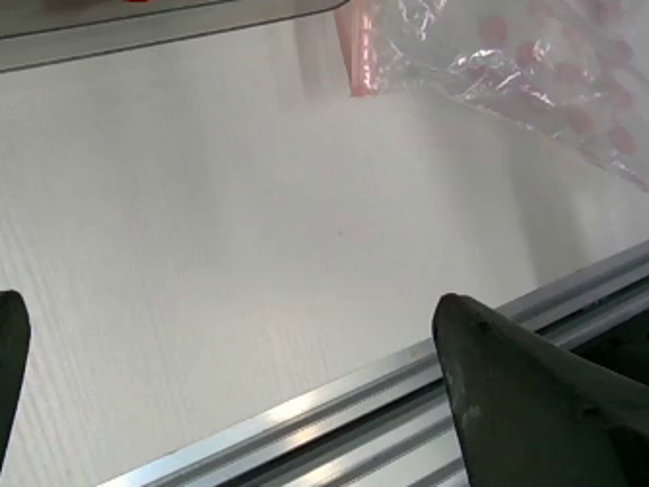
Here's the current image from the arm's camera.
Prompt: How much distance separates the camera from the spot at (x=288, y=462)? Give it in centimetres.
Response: 44.1

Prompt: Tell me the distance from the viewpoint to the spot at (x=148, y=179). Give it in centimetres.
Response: 39.2

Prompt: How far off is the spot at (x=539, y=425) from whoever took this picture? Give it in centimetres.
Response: 10.6

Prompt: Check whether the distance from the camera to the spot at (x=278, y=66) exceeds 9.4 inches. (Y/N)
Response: Y

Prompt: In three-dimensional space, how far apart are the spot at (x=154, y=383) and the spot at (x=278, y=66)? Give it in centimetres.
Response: 19.4

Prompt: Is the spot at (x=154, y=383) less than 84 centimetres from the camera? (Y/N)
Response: Y

